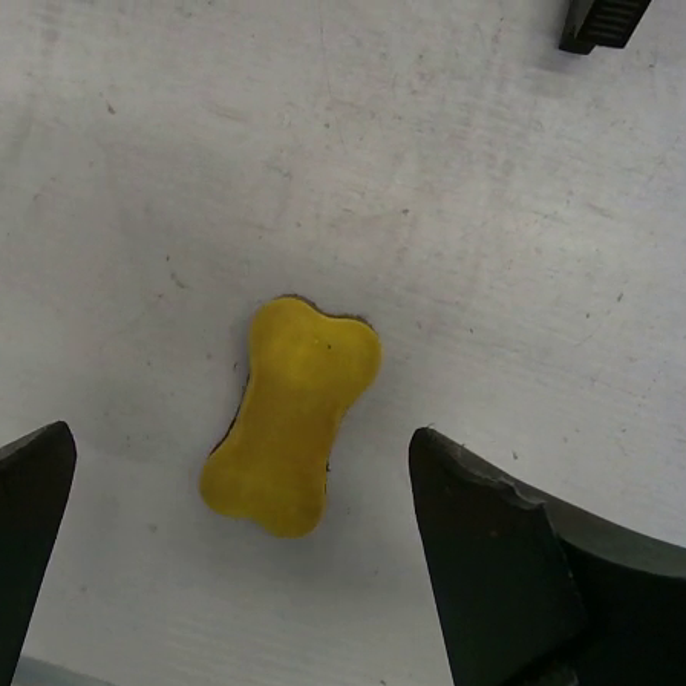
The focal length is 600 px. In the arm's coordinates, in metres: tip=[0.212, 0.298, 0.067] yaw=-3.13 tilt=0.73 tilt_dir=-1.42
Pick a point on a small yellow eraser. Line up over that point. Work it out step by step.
Small yellow eraser: pixel (314, 360)
Spot straight below the gripper: (258, 414)
Offset right in the picture ≈ 0.016 m
Offset up in the picture ≈ 0.016 m
Picture right, in the arm's axes = (cos(yaw), sin(yaw)) = (cos(-3.13), sin(-3.13)) = (-1.000, -0.012)
Picture up, in the arm's axes = (-sin(yaw), cos(yaw)) = (0.012, -1.000)
Move = offset right × picture right + offset up × picture up = 0.016 × (-1.000, -0.012) + 0.016 × (0.012, -1.000) = (-0.016, -0.016) m
Target = tip + move = (0.212, 0.298) + (-0.016, -0.016) = (0.196, 0.282) m
Length of the move = √((-0.016)² + (-0.016)²) = 0.023 m
Lined up already (within 0.02 m)? 0.023 ≥ 0.02, so no
